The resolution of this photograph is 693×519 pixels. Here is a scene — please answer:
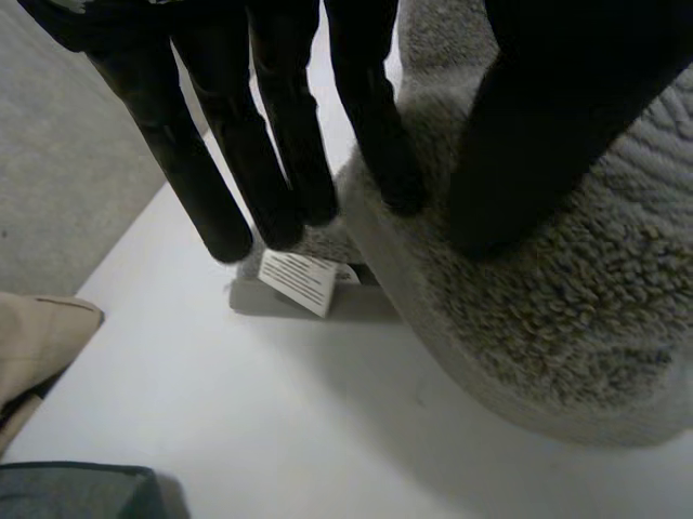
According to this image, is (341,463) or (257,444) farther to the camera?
(257,444)

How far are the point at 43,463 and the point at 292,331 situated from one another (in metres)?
0.163

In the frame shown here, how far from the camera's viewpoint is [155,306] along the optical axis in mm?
350

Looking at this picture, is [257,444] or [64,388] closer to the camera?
[257,444]

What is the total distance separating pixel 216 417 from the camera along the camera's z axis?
8.68 inches

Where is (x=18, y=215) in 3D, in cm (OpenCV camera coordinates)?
(-38.1, -5.5, 48.8)

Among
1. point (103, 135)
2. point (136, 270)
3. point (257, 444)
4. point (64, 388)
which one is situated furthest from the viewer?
point (103, 135)

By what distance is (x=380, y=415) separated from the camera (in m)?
0.164

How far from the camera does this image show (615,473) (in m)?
0.112

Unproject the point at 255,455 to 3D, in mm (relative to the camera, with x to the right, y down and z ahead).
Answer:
(-42, 87, 190)

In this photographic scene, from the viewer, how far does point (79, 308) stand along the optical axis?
1.329 feet

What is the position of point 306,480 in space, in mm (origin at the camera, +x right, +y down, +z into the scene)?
(-16, 86, 166)

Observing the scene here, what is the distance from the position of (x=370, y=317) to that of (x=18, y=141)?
1.650 feet

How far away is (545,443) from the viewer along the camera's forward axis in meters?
0.125

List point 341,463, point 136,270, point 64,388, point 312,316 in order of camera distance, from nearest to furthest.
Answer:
point 341,463, point 312,316, point 64,388, point 136,270

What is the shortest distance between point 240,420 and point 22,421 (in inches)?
11.35

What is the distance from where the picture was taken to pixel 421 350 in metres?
0.170

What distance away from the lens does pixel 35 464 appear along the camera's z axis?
24.0 cm

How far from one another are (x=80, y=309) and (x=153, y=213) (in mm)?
164

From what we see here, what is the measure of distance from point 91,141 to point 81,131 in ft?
0.047

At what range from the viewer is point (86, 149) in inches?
20.50

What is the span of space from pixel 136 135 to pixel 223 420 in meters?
0.471

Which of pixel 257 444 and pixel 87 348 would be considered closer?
pixel 257 444
